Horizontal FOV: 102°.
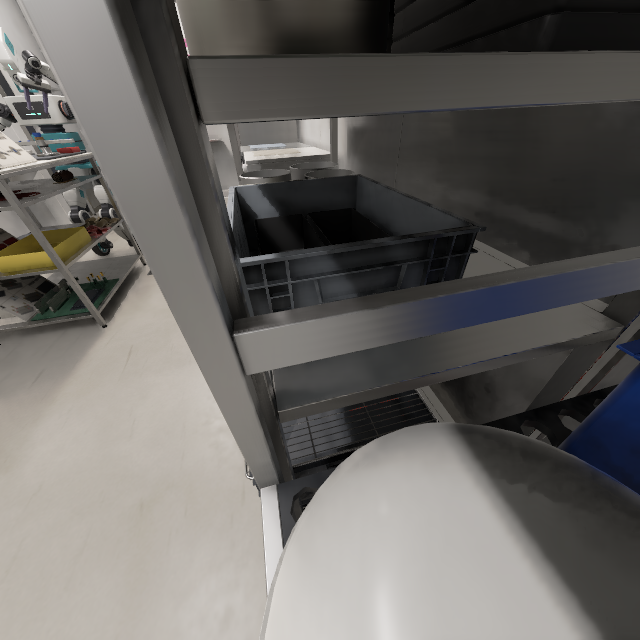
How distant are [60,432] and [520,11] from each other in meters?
1.74

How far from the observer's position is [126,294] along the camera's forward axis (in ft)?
6.65

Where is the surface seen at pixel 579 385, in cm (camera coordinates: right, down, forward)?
(46.3, 11.7, 45.8)

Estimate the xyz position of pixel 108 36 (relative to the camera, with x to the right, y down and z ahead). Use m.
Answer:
(-0.065, -0.087, 0.079)

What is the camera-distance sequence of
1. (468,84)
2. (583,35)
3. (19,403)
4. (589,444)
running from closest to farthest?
(468,84) → (583,35) → (589,444) → (19,403)

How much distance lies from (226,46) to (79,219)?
3002 mm

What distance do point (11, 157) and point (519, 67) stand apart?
2.18 metres

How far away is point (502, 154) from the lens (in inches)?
23.24

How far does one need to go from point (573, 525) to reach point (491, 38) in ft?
1.16

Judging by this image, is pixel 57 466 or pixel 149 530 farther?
pixel 57 466

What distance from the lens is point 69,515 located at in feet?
2.87

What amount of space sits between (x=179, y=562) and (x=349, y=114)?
113.4cm

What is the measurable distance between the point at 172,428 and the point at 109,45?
51.27 inches

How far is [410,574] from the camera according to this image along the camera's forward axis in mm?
107

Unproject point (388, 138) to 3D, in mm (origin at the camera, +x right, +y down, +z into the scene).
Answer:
(275, -729, 1033)

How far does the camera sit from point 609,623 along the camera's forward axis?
0.09 metres

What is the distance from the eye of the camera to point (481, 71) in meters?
0.14

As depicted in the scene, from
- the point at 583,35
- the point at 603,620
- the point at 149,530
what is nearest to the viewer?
the point at 603,620

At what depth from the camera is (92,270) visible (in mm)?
2147

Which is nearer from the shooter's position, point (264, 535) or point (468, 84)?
point (468, 84)

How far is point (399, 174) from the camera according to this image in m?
1.00

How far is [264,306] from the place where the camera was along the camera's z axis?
0.971ft

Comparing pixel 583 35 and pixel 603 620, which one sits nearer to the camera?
pixel 603 620
